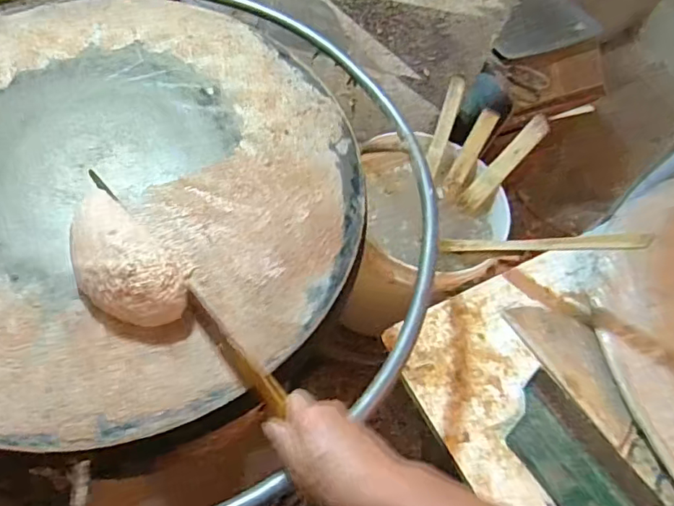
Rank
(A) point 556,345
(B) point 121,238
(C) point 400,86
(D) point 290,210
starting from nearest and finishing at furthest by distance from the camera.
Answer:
(B) point 121,238, (D) point 290,210, (A) point 556,345, (C) point 400,86

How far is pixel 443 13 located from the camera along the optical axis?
966 millimetres

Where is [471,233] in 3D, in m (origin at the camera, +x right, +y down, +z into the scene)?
(0.223, -0.038, 0.977)

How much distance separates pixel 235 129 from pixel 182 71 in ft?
0.41

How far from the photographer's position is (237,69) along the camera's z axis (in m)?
0.72

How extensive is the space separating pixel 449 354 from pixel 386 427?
442 mm

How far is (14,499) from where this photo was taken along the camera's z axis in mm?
1009

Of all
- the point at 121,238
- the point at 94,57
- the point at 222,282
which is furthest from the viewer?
the point at 94,57

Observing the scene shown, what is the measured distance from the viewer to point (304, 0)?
0.99 metres

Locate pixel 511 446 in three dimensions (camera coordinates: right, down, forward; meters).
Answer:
(0.216, 0.247, 0.752)

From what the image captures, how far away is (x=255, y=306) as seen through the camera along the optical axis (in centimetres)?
55.9

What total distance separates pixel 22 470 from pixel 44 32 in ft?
2.82

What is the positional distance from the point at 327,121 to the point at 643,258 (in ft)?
1.76

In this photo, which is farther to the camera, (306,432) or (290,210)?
(290,210)

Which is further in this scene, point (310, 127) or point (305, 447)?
point (310, 127)

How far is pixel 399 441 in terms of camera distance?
117.3cm

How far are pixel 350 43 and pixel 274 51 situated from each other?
318 millimetres

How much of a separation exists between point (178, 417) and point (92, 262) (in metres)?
0.17

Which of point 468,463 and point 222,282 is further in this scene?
point 468,463

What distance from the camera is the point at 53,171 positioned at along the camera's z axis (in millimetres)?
583

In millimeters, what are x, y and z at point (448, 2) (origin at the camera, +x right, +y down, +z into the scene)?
(190, -443, 964)

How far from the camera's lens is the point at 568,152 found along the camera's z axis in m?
1.88

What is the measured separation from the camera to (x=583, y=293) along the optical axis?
0.89 m
